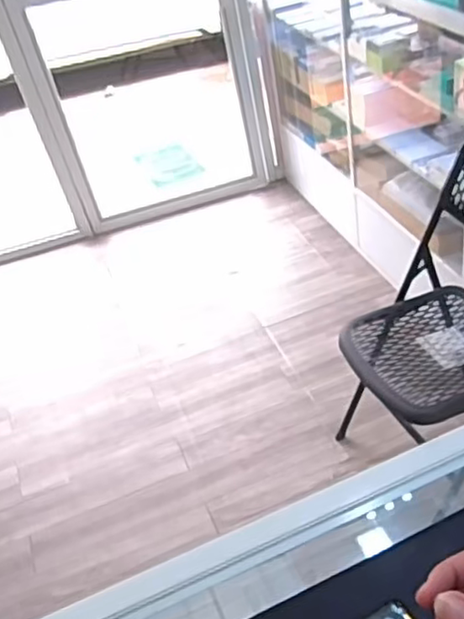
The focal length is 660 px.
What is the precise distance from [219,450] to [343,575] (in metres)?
1.47

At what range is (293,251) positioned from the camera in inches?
105.50

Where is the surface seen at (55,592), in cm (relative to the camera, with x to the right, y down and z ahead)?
(-44.0, 71.8, 168.8)

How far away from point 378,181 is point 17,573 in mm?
1677

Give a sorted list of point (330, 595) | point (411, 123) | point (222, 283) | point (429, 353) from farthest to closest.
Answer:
point (222, 283) > point (411, 123) > point (429, 353) > point (330, 595)

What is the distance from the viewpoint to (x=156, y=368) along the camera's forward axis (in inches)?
91.13

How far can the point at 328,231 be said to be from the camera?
2.80 metres

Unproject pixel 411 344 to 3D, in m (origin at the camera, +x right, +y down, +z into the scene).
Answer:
(0.453, 0.090, 1.605)

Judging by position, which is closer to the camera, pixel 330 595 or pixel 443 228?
pixel 330 595

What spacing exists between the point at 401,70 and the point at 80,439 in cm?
152.9

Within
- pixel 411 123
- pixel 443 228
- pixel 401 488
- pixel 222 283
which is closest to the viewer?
pixel 401 488

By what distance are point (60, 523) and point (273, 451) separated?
24.37 inches

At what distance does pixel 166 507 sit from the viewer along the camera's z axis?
1.85 m

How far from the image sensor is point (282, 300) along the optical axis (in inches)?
96.39

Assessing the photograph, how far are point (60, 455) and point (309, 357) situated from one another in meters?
0.84

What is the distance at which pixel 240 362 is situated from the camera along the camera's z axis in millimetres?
2238

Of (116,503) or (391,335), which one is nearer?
(391,335)

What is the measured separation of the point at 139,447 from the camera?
2.04m

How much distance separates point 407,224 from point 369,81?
505 millimetres

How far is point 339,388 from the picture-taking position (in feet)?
6.69

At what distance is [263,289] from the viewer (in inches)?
99.11

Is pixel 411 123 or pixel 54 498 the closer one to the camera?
pixel 54 498

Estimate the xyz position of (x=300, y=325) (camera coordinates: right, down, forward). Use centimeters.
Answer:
(24.9, 6.0, 234.1)
